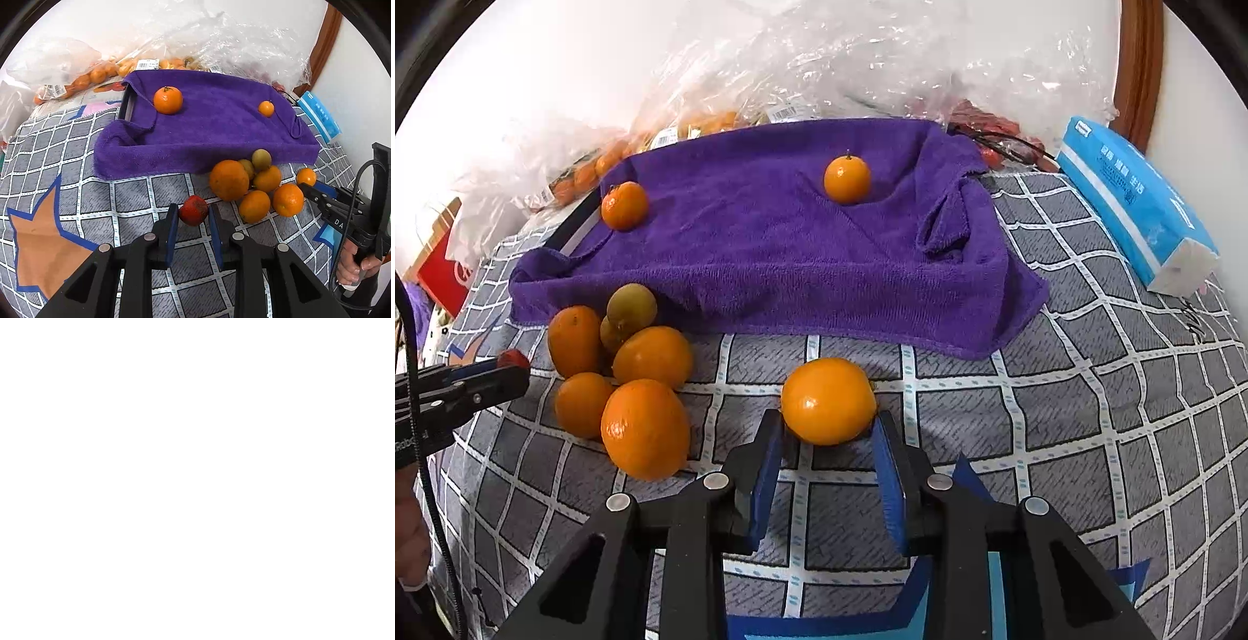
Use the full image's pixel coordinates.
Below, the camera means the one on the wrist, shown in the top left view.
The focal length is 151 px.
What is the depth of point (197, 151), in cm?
14.7
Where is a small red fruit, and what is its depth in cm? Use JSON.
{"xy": [194, 213], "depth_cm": 10.7}
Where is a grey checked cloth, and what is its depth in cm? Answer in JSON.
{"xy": [73, 152], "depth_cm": 15.2}
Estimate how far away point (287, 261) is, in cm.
5.1
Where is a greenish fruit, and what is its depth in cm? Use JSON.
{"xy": [261, 159], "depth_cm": 15.5}
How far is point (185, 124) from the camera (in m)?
0.205
